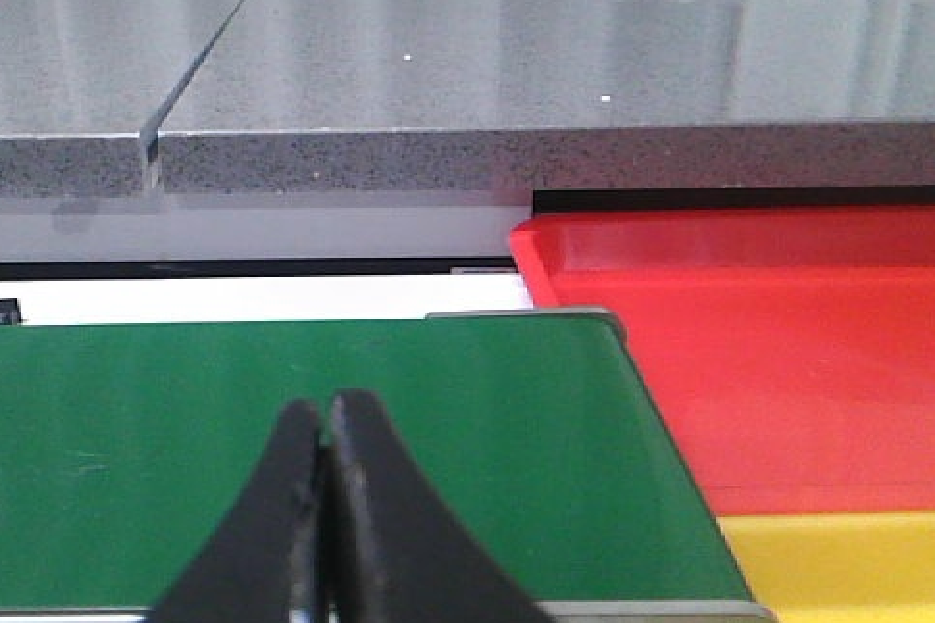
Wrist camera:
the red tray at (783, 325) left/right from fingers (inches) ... right 9
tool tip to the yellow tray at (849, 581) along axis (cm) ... 15
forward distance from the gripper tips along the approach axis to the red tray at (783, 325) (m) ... 0.33
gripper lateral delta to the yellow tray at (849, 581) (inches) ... right 7
